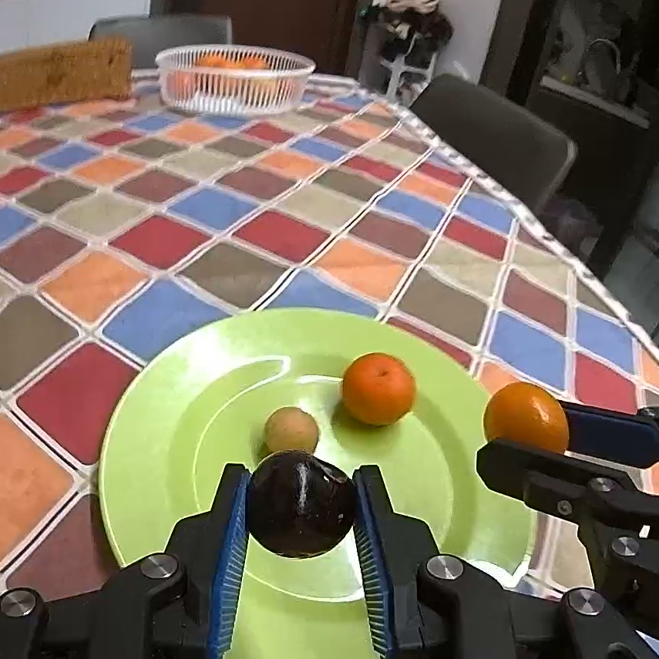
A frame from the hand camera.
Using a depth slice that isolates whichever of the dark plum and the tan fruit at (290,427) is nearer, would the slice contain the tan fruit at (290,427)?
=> no
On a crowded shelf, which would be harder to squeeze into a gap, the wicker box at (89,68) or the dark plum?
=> the wicker box
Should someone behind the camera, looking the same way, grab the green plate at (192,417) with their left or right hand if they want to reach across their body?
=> right
